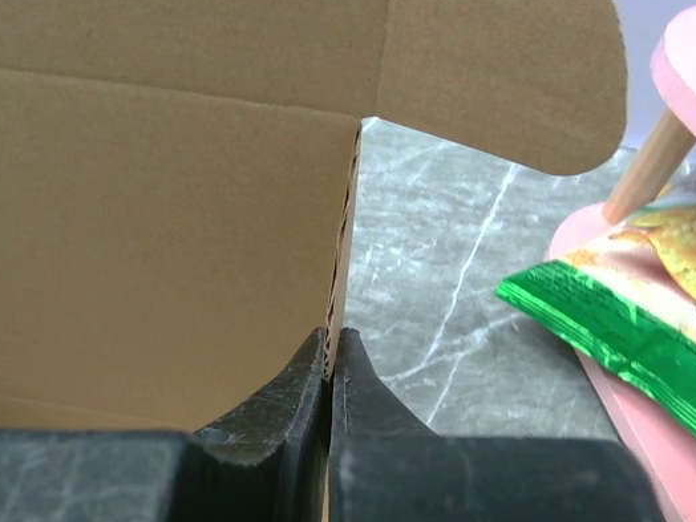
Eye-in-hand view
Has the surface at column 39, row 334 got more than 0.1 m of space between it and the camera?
Yes
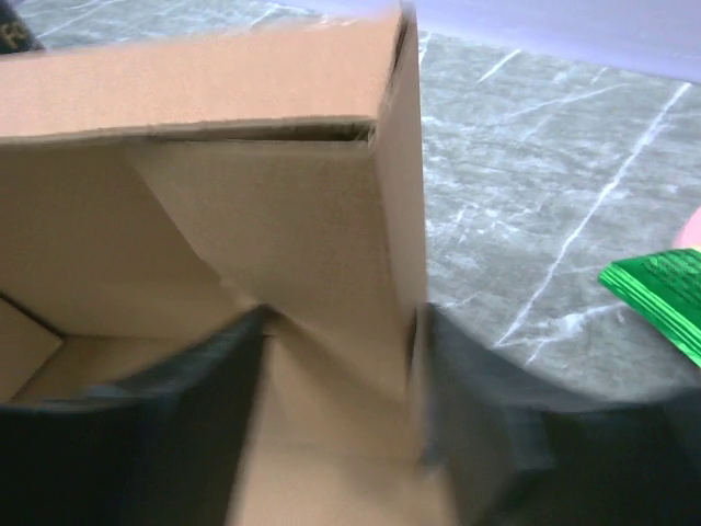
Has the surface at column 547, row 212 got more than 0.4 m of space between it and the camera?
No
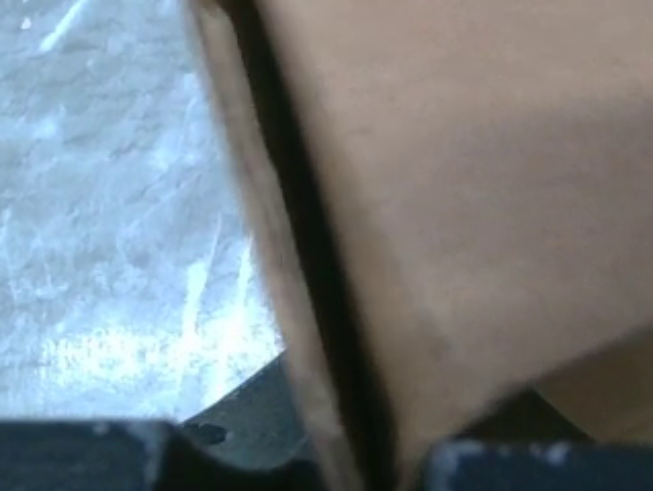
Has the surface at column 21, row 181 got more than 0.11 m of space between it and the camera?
Yes
